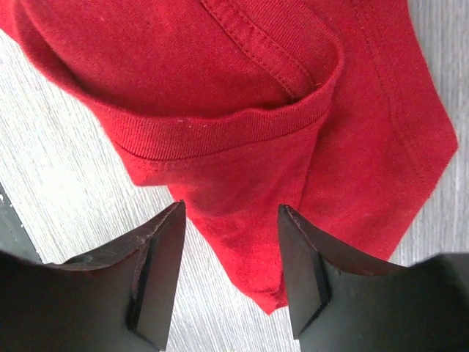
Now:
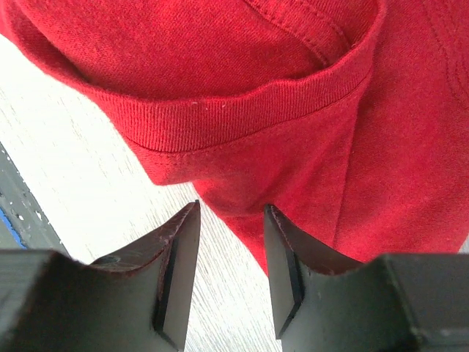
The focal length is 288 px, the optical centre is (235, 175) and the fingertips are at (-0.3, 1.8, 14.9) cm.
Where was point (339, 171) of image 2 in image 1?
[297, 186]
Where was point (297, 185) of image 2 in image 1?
[261, 195]
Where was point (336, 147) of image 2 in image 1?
[297, 165]
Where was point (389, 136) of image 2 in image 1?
[340, 160]
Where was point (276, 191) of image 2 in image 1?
[243, 199]
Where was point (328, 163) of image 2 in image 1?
[289, 178]
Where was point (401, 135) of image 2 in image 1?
[349, 161]
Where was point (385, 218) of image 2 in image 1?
[332, 228]
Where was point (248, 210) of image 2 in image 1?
[216, 213]
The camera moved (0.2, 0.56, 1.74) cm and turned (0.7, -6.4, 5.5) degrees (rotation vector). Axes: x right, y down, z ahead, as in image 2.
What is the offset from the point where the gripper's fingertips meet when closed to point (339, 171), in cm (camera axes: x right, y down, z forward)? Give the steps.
Match in image 1: (297, 186)
Lens distortion: small
Corrected for the turn = (297, 186) rotated by (-0.7, 6.4, -5.5) degrees = (333, 182)
Shift in y = 182 - 171 = 11 px
Pixels from centre = 182 - 175 = 7 px
Depth = (focal length * move down - pixels from centre * move ahead) / shift = (288 * 0.56 - 7 * 1.74) / 11 = (161.28 - 12.18) / 11 = 149.1 / 11 = 13.6 cm
Right of the camera = (x - centre x) * depth / focal length = (339 - 235) * 13.6 / 288 = 4.9 cm
Down from the camera = (y - centre y) * depth / focal length = (171 - 175) * 13.6 / 288 = -0.2 cm
From the fingertips = (right, down, depth) - fingertips = (4.9, -0.2, 13.6) - (-0.3, 1.8, 14.9) = (5.2, -2.0, -1.3) cm
Between the fingers? no
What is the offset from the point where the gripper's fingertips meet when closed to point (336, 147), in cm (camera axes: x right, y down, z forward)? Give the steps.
Match in image 1: (297, 165)
Lens distortion: small
Corrected for the turn = (297, 165) rotated by (-0.7, 6.4, -5.5) degrees = (330, 161)
Shift in y = 161 - 147 = 14 px
Pixels from centre = 161 - 175 = -14 px
Depth = (focal length * move down - pixels from centre * move ahead) / shift = (288 * 0.56 - (-14) * 1.74) / 14 = (161.28 - (-24.36)) / 14 = 185.64 / 14 = 13.3 cm
Right of the camera = (x - centre x) * depth / focal length = (336 - 235) * 13.3 / 288 = 4.7 cm
Down from the camera = (y - centre y) * depth / focal length = (147 - 175) * 13.3 / 288 = -1.3 cm
From the fingertips = (right, down, depth) - fingertips = (4.7, -1.3, 13.3) - (-0.3, 1.8, 14.9) = (5.0, -3.1, -1.6) cm
Between the fingers? no
